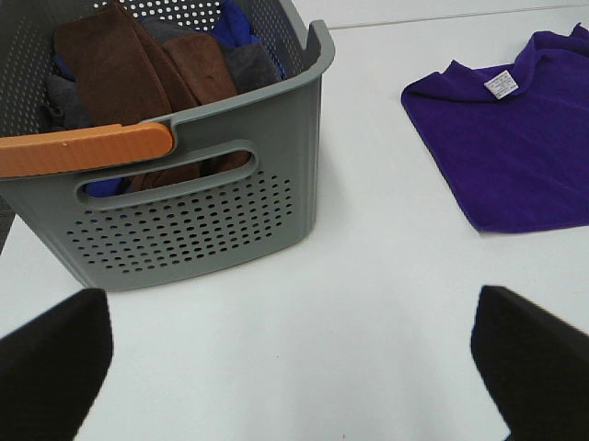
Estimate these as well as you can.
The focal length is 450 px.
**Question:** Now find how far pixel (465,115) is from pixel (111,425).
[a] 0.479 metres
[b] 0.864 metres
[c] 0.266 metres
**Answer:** a

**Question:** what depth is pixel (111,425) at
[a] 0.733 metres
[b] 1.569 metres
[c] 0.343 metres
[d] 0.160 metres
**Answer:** c

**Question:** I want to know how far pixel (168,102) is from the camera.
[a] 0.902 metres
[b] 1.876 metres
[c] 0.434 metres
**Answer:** c

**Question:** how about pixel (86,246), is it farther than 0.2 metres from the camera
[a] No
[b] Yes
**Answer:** b

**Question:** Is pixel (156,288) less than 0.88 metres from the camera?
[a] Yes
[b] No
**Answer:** a

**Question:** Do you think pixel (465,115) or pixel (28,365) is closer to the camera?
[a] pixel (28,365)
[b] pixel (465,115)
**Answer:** a

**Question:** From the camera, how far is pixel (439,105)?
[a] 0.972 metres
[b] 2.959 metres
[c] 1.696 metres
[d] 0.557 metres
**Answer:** d

